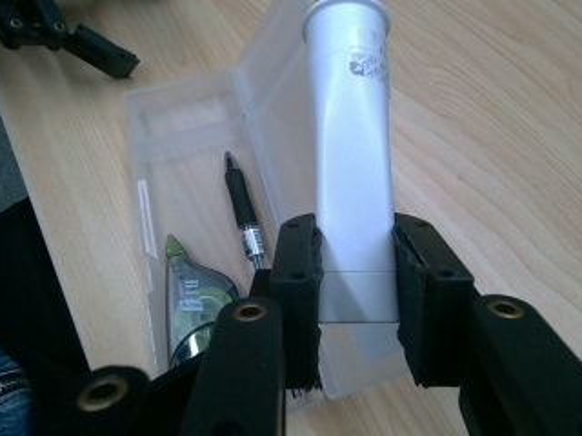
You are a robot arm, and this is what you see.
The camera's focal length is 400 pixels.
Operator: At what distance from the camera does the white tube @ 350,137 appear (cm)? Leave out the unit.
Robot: 10.4
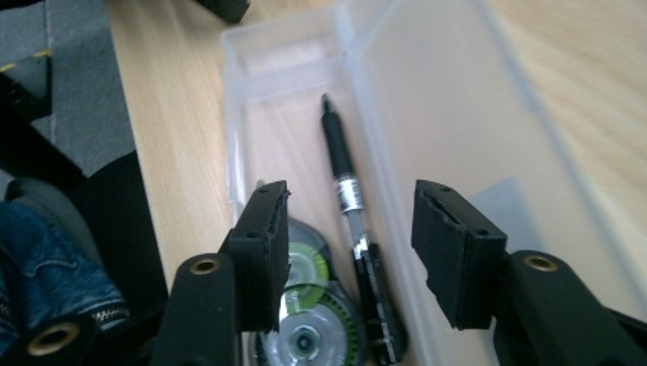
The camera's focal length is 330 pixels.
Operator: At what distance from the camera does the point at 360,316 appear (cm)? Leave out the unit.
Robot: 14.0
